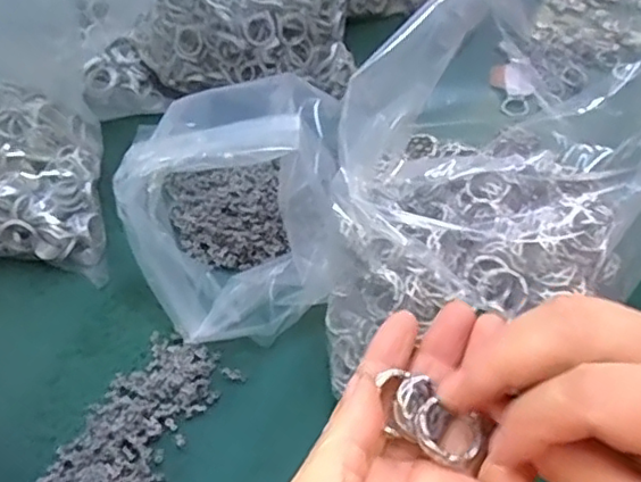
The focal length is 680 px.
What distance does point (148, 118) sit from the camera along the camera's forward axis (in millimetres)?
540

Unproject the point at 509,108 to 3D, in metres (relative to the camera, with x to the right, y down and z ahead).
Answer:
(0.156, -0.109, 0.563)

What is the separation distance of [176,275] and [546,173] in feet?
0.70

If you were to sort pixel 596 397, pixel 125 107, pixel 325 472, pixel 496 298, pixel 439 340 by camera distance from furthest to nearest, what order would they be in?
1. pixel 125 107
2. pixel 496 298
3. pixel 439 340
4. pixel 325 472
5. pixel 596 397

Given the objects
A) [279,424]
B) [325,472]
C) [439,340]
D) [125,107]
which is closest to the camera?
[325,472]

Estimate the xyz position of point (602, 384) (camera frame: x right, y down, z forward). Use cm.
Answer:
(7.9, 4.0, 19.0)

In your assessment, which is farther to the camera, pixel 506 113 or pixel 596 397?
pixel 506 113

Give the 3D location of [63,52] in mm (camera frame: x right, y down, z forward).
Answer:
(-206, -151, 547)

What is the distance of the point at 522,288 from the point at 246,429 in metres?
0.17

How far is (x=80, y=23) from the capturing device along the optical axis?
56.2 cm

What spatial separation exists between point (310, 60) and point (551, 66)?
8.62 inches

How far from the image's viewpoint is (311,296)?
40.8 cm

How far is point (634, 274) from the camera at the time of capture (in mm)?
341

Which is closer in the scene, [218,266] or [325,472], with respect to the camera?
[325,472]

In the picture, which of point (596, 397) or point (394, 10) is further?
point (394, 10)

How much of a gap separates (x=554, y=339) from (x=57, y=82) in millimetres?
458

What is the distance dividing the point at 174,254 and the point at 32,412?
0.12 m

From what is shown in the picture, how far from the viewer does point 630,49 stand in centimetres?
61.1

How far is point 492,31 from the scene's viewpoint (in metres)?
0.61

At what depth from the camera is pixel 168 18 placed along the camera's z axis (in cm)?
51.2

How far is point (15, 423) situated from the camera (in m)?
0.38

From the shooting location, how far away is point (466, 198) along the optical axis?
13.93 inches

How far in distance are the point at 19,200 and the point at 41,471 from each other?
0.17m
